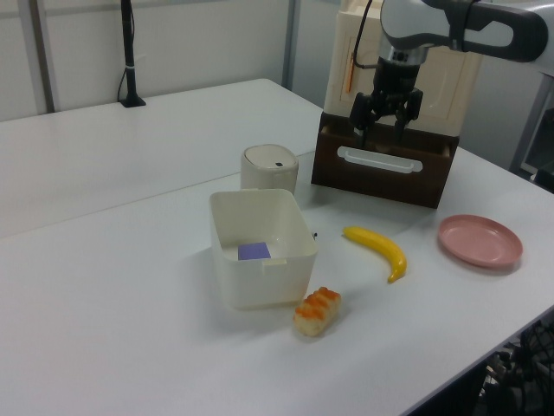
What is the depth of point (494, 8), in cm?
66.5
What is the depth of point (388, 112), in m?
0.99
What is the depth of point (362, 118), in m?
0.96
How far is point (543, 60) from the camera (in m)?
0.65
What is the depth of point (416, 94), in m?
1.00
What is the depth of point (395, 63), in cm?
92.0
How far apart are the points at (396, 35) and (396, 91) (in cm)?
17.6
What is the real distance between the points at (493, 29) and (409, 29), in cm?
12.6
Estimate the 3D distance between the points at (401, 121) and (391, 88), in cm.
11.2
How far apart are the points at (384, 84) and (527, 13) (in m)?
0.32
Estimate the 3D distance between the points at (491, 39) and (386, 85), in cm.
27.9
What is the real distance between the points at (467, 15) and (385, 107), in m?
0.29
